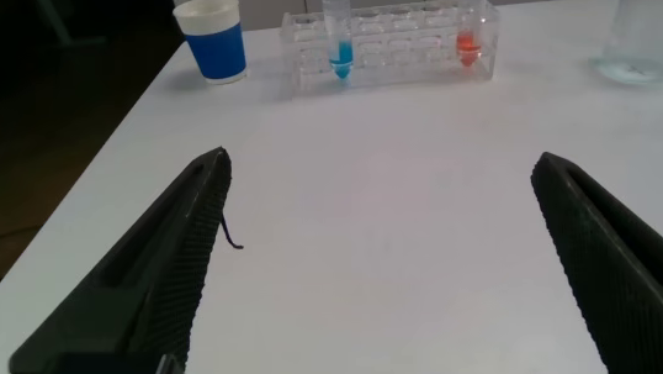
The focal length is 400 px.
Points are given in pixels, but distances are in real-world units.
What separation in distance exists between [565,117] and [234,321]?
1.155ft

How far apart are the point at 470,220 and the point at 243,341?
0.589 ft

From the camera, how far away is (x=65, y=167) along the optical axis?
1.787m

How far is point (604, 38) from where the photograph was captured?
502 millimetres

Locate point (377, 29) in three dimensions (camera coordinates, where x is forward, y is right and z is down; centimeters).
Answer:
(42.8, 5.1, -17.2)

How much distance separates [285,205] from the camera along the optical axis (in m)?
0.332

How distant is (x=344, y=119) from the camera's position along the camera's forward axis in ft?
1.383

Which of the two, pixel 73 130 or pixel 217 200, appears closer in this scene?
pixel 217 200

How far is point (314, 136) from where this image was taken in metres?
0.404

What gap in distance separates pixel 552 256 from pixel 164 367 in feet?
0.882

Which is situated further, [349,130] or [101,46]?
[101,46]

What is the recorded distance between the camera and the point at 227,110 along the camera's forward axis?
18.20 inches

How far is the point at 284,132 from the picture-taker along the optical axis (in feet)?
1.356

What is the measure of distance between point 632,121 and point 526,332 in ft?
0.874

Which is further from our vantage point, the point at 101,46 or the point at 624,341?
the point at 101,46

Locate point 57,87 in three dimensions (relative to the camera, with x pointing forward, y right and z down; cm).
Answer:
(244.5, -166.7, -60.9)

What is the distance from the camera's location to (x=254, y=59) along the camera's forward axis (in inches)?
22.07

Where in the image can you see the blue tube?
(338, 29)

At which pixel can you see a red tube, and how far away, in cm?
(472, 19), 42.1 cm
